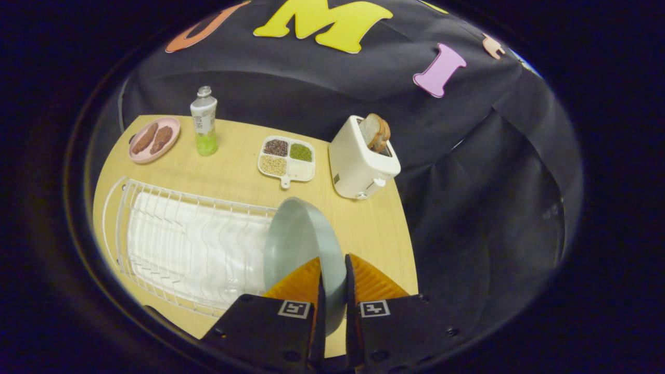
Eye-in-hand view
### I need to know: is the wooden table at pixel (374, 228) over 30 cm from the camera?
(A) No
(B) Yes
(B)

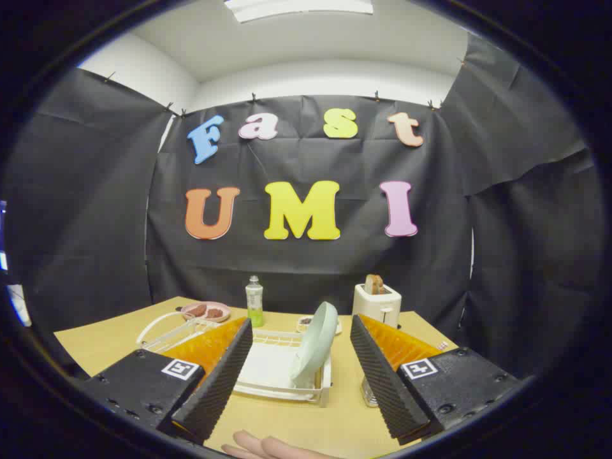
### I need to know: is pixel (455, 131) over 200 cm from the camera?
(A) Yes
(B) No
(B)

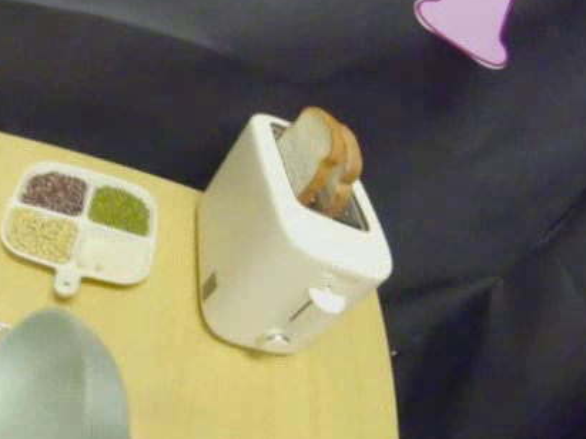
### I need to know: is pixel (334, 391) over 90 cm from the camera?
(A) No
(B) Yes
(A)

